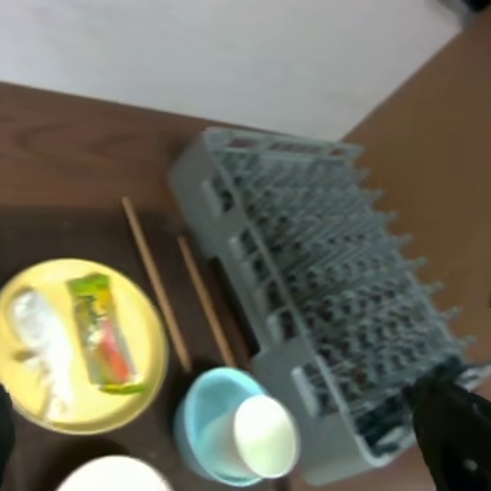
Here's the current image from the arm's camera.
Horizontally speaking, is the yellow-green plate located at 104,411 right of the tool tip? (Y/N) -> N
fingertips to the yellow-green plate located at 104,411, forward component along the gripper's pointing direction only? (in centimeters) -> about 25.3 cm
